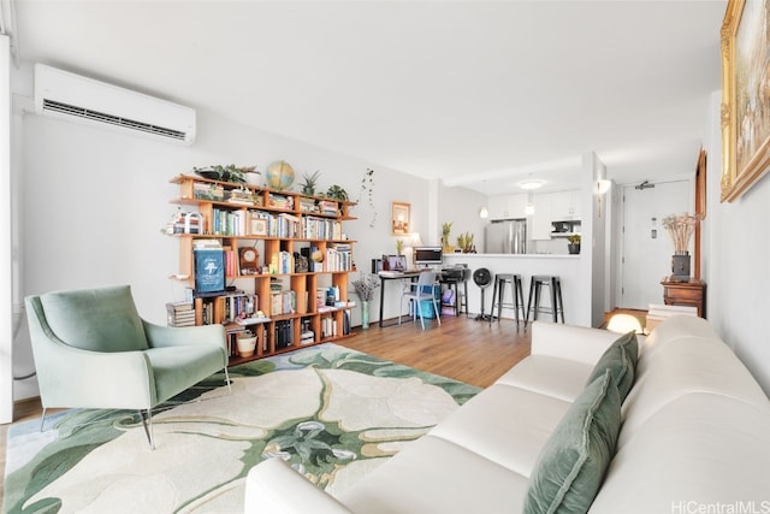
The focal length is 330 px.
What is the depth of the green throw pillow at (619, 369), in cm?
119.1
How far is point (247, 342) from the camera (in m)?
3.299
